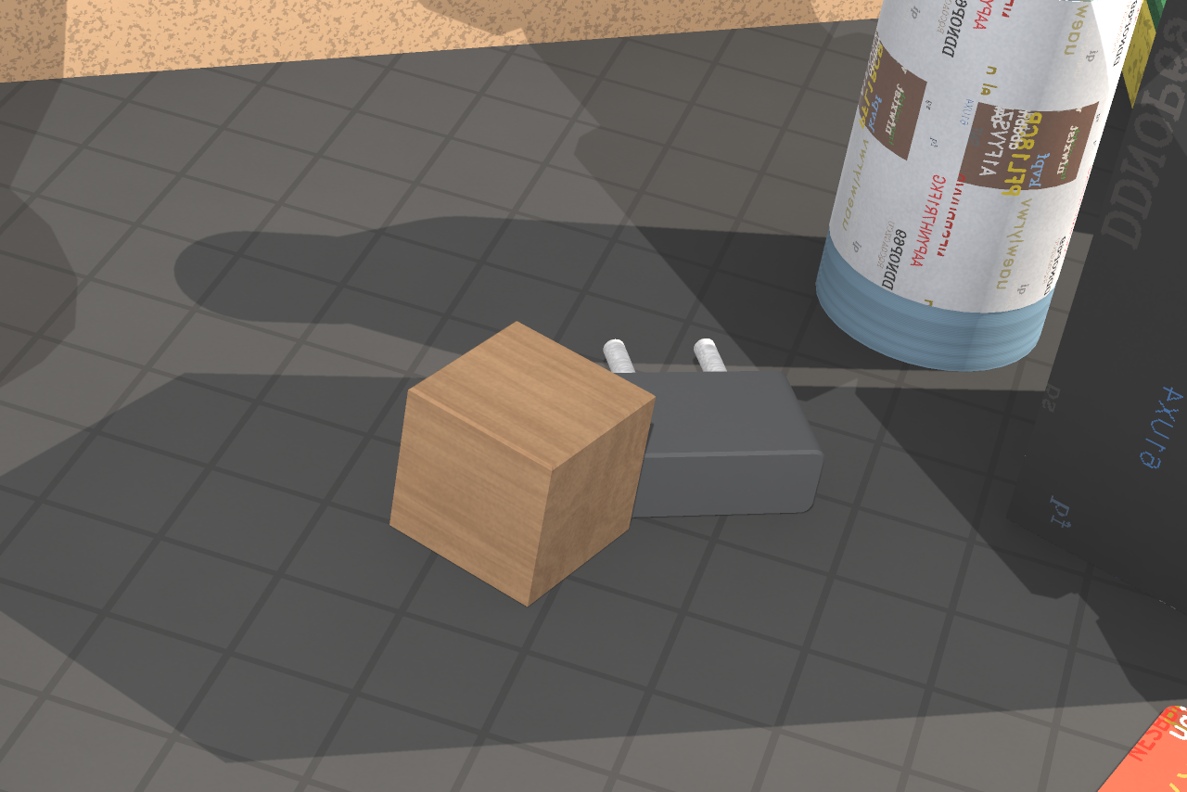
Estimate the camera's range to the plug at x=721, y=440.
Depth: 49 cm.
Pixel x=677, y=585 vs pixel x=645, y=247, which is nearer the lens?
Pixel x=677, y=585 is nearer the lens.
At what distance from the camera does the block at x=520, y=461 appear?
That's 45 cm.
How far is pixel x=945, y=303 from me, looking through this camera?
That's 54 cm.
